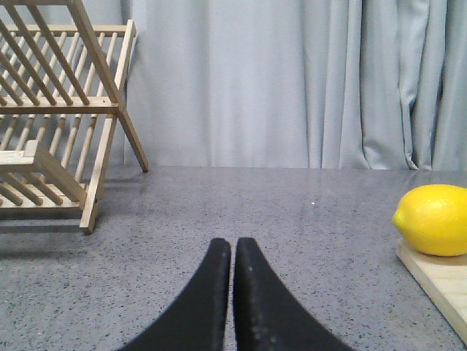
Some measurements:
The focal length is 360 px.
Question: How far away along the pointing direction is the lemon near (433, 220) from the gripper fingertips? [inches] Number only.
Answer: 6.9

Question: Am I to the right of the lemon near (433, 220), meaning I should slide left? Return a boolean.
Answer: false

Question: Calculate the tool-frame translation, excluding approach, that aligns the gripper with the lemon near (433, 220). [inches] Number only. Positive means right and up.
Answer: [6.9, -3.4]

